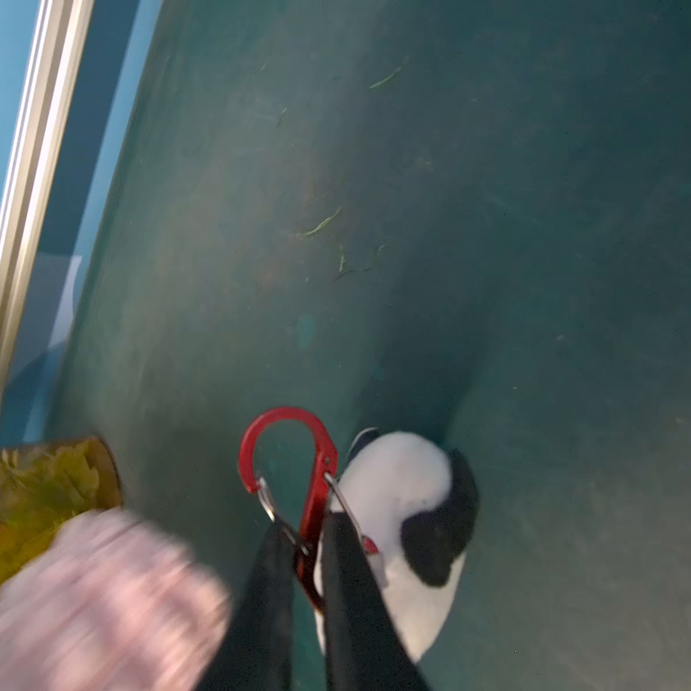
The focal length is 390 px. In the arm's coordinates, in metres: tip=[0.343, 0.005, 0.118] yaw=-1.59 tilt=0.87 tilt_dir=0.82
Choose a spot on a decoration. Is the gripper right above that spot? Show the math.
Decoration: pixel (396, 497)
Where the gripper would land: (464, 459)
Offset right in the image ≈ -0.019 m
Offset up in the image ≈ -0.012 m
Image right, in the arm's axes = (cos(yaw), sin(yaw)) = (cos(-1.59), sin(-1.59)) = (-0.019, -1.000)
Image up, in the arm's axes = (-sin(yaw), cos(yaw)) = (1.000, -0.019)
Move = offset right × image right + offset up × image up = -0.019 × (-0.019, -1.000) + (-0.012) × (1.000, -0.019) = (-0.012, 0.019) m
New position = tip + move = (0.343, 0.005) + (-0.012, 0.019) = (0.331, 0.024) m
Distance to move = √((-0.012)² + 0.019²) = 0.022 m
Lined up (within 0.02 m)? 0.022 ≥ 0.02, so no
